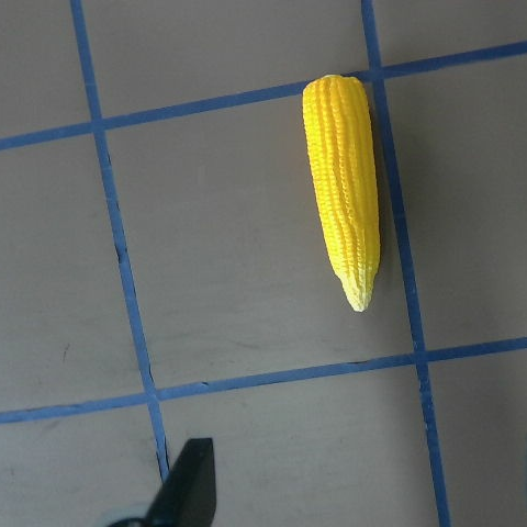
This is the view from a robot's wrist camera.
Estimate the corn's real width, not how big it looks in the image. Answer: 1.8in
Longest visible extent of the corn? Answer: 7.1in
